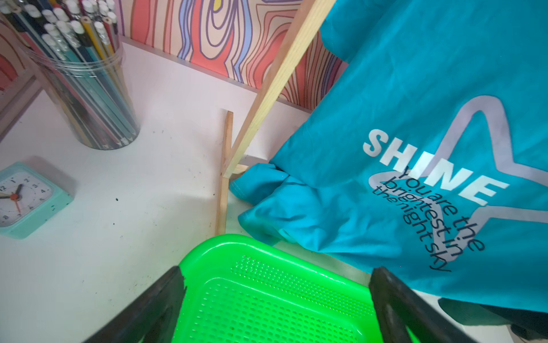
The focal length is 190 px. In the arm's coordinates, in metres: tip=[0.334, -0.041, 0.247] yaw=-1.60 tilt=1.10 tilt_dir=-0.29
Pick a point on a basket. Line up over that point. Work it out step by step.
Basket: pixel (259, 297)
Going straight down, the gripper lands at: (202, 291)
Error right in the image ≈ 0.085 m
Error up in the image ≈ -0.007 m
Image right, in the arm's axes = (cos(yaw), sin(yaw)) = (cos(-1.60), sin(-1.60)) = (-0.029, -1.000)
Image up, in the arm's axes = (-sin(yaw), cos(yaw)) = (1.000, -0.029)
Move = error right × image right + error up × image up = 0.085 × (-0.029, -1.000) + (-0.007) × (1.000, -0.029) = (-0.009, -0.085) m
New position = tip + move = (0.334, -0.041) + (-0.009, -0.085) = (0.325, -0.126) m
Length of the move = √((-0.009)² + (-0.085)²) = 0.085 m
Lined up already (within 0.02 m)? 0.085 ≥ 0.02, so no
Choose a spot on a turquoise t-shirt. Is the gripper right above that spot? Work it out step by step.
Turquoise t-shirt: pixel (410, 185)
Going straight down, the gripper lands at: (202, 291)
Error right in the image ≈ 0.192 m
Error up in the image ≈ 0.101 m
Image right, in the arm's axes = (cos(yaw), sin(yaw)) = (cos(-1.60), sin(-1.60)) = (-0.029, -1.000)
Image up, in the arm's axes = (-sin(yaw), cos(yaw)) = (1.000, -0.029)
Move = error right × image right + error up × image up = 0.192 × (-0.029, -1.000) + 0.101 × (1.000, -0.029) = (0.095, -0.195) m
New position = tip + move = (0.334, -0.041) + (0.095, -0.195) = (0.429, -0.236) m
Length of the move = √(0.095² + (-0.195)²) = 0.217 m
Lined up (within 0.02 m)? 0.217 ≥ 0.02, so no
